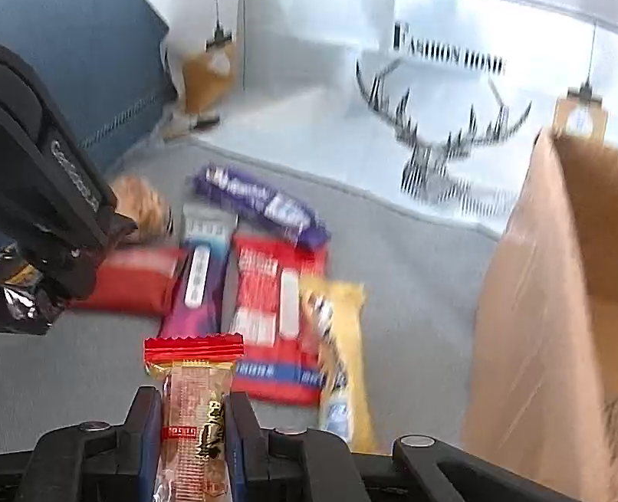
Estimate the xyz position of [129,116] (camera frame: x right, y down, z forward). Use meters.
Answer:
(-0.161, -0.124, 0.496)

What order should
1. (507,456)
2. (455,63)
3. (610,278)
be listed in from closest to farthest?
(507,456) < (610,278) < (455,63)

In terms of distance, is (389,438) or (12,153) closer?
(12,153)

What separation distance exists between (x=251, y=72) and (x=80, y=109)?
0.237 m

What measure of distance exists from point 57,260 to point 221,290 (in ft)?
0.560

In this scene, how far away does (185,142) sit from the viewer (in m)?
0.512

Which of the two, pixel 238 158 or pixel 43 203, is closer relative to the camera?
pixel 43 203

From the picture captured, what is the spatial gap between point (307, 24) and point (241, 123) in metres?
0.137

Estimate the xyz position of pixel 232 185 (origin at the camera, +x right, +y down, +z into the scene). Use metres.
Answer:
(-0.056, -0.049, 0.422)

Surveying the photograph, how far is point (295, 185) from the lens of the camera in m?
0.475

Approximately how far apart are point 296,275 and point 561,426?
0.756 feet

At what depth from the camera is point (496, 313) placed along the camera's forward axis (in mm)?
318

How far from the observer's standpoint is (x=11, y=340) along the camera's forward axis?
11.70 inches

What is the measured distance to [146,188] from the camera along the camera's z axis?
37.9cm

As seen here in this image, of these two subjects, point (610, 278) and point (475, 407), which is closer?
point (475, 407)

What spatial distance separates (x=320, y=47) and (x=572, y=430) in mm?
509

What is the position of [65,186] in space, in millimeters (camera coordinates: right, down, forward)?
(-64, -18, 142)

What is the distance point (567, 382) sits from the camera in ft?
0.546

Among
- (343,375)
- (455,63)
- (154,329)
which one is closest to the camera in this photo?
(343,375)

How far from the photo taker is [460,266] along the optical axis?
421mm

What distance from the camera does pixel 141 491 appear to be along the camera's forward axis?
0.278 feet

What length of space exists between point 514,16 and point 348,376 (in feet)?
1.504

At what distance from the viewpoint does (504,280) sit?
319 mm
